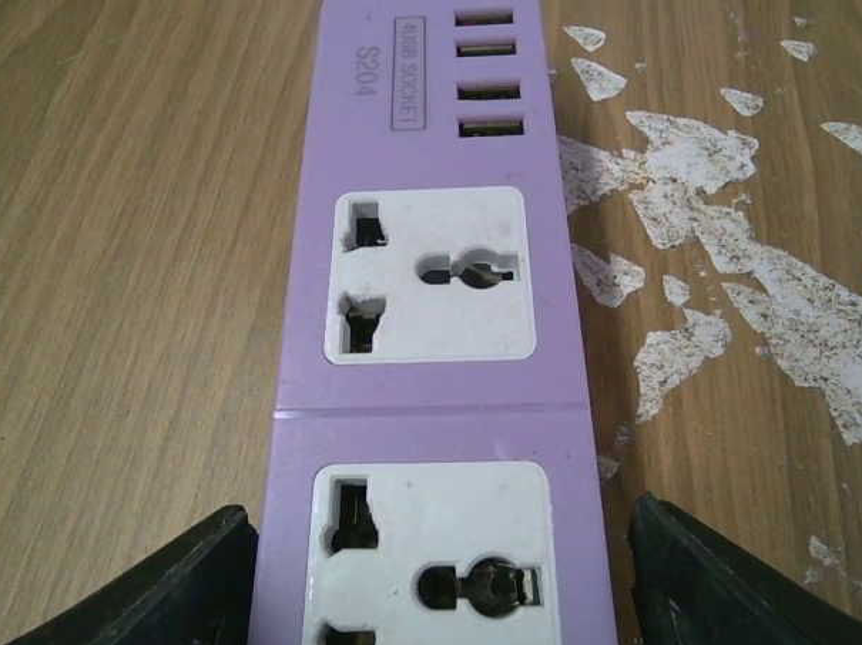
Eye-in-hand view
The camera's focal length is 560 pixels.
Cropping slivers off the image's upper edge, which object is lost sooner, the adapter or the purple power strip?
Answer:
the purple power strip
If pixels are streamed from the bottom row upward, does the purple power strip arrive after the adapter?
Answer:
yes
